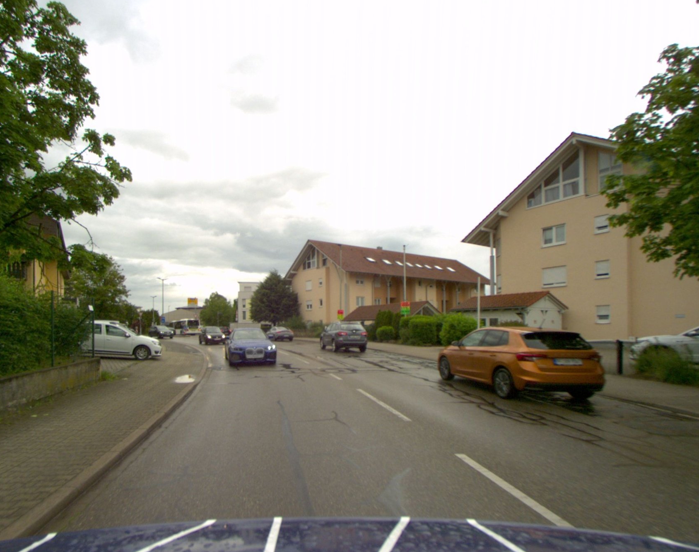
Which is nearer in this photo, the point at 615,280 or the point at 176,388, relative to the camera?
the point at 176,388

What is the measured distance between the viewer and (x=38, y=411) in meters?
5.70

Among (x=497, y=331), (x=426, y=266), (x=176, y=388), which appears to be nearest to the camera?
(x=176, y=388)

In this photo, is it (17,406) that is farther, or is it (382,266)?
(382,266)

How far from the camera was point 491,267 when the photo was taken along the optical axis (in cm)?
3162

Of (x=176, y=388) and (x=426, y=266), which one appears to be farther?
(x=426, y=266)

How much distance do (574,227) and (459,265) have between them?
40842 millimetres

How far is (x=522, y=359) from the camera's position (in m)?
7.52

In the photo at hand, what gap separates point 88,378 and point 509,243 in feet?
96.4

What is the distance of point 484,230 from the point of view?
1239 inches

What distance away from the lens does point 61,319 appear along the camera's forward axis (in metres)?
7.72

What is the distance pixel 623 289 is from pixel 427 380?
64.5 ft

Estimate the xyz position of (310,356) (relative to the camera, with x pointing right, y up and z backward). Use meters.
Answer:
(-1.99, -3.98, -18.20)

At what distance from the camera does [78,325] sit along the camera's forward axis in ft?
29.3

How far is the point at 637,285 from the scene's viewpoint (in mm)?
25829

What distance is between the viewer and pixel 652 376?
10709mm

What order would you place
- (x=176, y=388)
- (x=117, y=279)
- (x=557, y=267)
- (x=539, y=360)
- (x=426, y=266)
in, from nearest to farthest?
(x=539, y=360), (x=176, y=388), (x=557, y=267), (x=117, y=279), (x=426, y=266)

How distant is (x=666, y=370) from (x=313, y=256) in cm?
4490

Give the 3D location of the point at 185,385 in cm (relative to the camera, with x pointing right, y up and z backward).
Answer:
(-454, -299, -947)

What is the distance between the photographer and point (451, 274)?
61.1 metres

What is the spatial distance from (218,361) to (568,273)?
23.3 meters

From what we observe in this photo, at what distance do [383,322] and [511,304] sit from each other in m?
9.73

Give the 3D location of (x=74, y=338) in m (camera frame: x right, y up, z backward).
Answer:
(-7.65, -1.66, -9.14)
